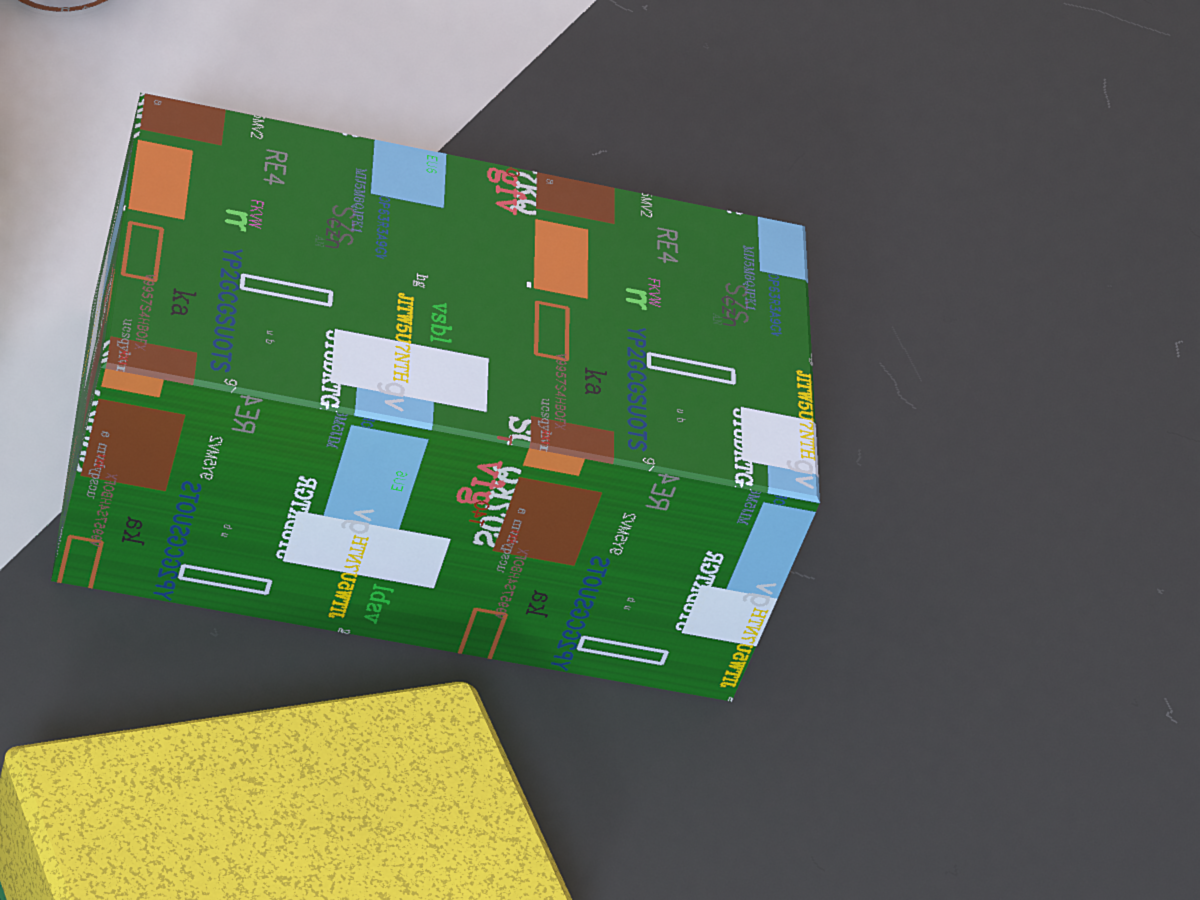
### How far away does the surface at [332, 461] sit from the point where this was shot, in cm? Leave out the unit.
66.6

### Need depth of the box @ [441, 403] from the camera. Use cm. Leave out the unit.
66.5

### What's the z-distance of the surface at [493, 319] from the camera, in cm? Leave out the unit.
68.4

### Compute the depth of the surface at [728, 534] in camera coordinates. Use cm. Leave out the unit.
68.0

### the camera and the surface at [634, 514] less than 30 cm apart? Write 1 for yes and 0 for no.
0

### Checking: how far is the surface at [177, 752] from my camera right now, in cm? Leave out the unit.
62.8

